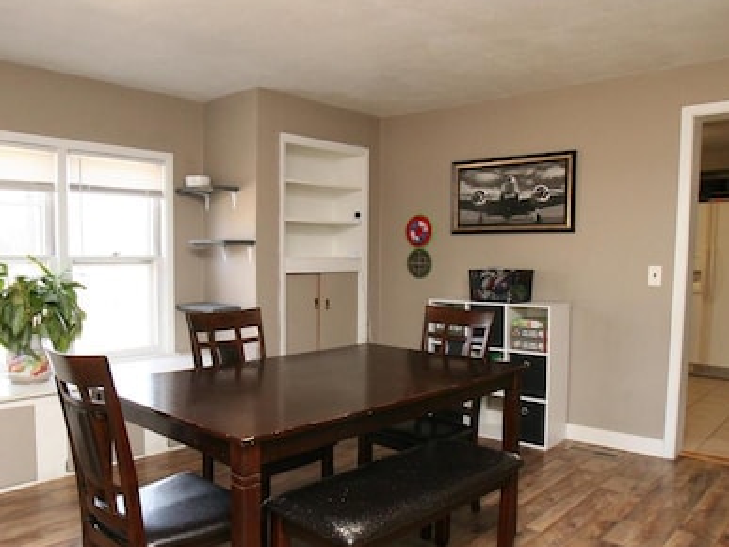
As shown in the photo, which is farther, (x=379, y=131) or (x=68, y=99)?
(x=379, y=131)

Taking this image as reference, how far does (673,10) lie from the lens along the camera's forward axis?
2941 millimetres

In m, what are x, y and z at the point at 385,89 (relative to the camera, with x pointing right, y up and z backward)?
(0.14, 1.26, -4.28)

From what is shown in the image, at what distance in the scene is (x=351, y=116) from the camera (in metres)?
4.92

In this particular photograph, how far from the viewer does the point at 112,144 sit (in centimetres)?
403

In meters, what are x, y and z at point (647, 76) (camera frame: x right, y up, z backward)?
(1.75, 1.22, -3.96)

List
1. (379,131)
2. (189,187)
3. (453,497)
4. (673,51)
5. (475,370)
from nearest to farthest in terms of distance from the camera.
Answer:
1. (453,497)
2. (475,370)
3. (673,51)
4. (189,187)
5. (379,131)

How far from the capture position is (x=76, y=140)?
385 centimetres

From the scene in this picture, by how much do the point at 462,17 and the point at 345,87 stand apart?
4.42 feet

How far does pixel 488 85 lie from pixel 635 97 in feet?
2.99

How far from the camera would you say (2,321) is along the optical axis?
3250mm

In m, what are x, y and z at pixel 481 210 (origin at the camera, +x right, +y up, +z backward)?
(0.87, 0.47, -4.69)

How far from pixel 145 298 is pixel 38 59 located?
168 cm

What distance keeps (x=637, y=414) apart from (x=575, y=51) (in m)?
2.28

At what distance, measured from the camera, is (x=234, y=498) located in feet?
5.43

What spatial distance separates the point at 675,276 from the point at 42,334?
3764 millimetres

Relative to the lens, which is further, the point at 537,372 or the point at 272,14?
the point at 537,372

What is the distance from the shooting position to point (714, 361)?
6539mm

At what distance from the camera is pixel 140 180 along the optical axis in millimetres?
4238

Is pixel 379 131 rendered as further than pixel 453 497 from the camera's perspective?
Yes

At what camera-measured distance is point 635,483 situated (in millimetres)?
3476

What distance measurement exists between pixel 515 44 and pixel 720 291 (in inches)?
176

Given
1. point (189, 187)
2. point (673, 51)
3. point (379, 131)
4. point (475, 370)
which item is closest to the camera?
point (475, 370)
